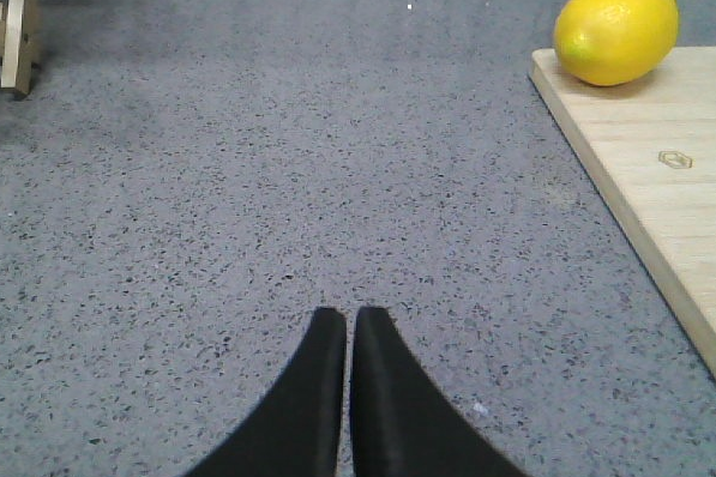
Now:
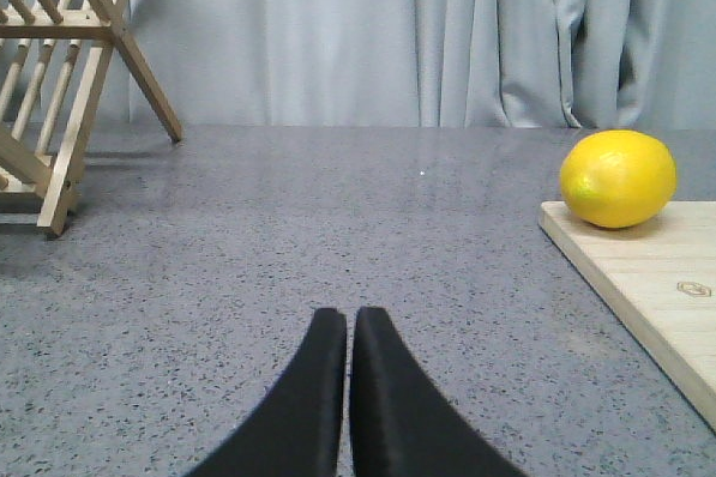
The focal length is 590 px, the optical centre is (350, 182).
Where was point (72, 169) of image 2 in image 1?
[27, 20]
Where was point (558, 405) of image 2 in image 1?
[527, 283]
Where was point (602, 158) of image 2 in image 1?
[601, 14]
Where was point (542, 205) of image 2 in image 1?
[533, 54]
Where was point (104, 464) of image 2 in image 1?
[101, 353]
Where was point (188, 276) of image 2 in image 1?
[166, 143]
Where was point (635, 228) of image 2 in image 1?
[627, 84]
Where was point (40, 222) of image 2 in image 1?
[3, 81]
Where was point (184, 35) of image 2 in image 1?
out of view
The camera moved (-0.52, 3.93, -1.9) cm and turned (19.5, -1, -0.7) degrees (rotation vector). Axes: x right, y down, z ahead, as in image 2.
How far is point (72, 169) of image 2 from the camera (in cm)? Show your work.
Same point in image 1: (27, 20)
Lens distortion: small
Without the rotation = (27, 20) rotated by (-19.5, 1, 0.7) degrees = (52, 222)
Shift in y = 222 - 169 = 53 px
Pixels from centre = 222 - 182 = 40 px
Depth = (focal length · move down - pixels from centre · move ahead) / shift = (590 · 3.93 - 40 · (-1.9)) / 53 = (2318.7 - (-76)) / 53 = 2394.7 / 53 = 45.2 cm
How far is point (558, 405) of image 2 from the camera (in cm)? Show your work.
Same point in image 1: (527, 283)
Lens distortion: small
Without the rotation = (527, 283) rotated by (-19.5, 1, 0.7) degrees = (560, 516)
Shift in y = 516 - 405 = 111 px
Pixels from centre = 516 - 182 = 334 px
Depth = (focal length · move down - pixels from centre · move ahead) / shift = (590 · 3.93 - 334 · (-1.9)) / 111 = (2318.7 - (-634.6)) / 111 = 2953.3 / 111 = 26.6 cm
